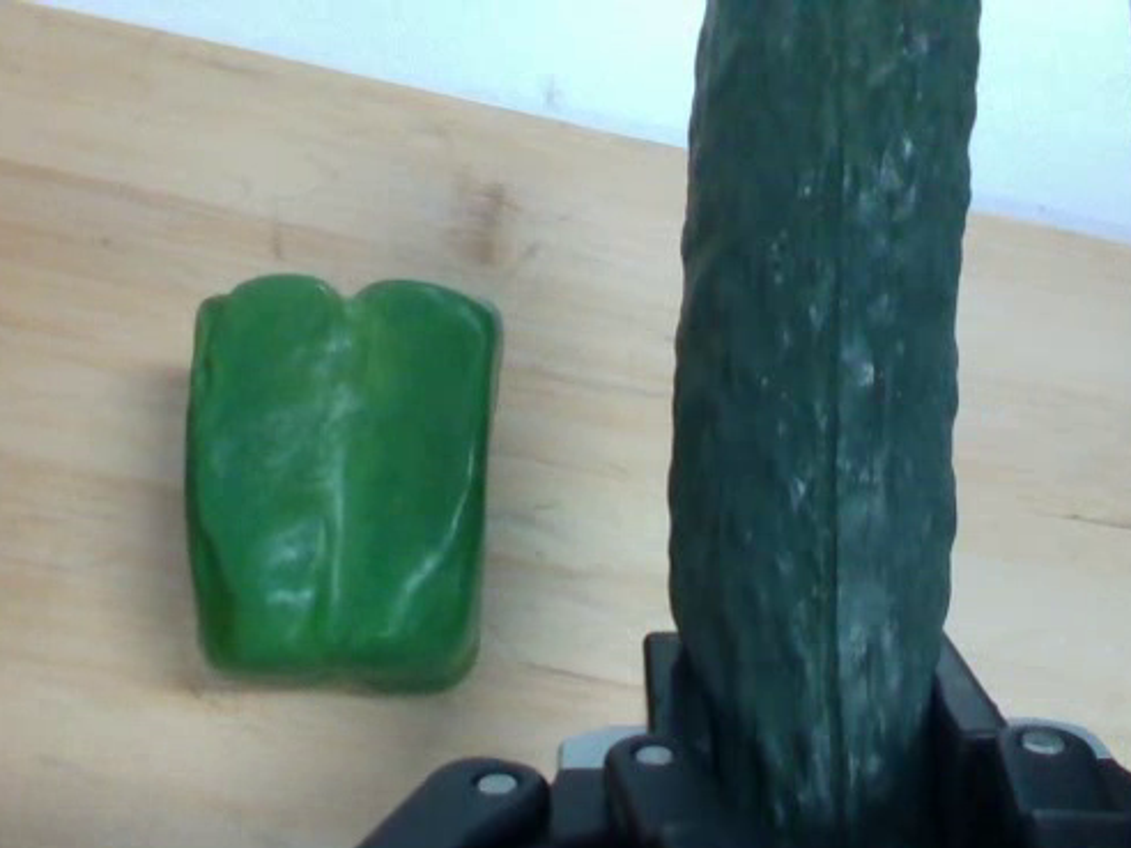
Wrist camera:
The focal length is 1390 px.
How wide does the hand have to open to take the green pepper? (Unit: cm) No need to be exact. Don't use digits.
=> Six centimetres.
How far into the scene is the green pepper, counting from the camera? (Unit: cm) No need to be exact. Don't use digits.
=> Twenty-six centimetres.
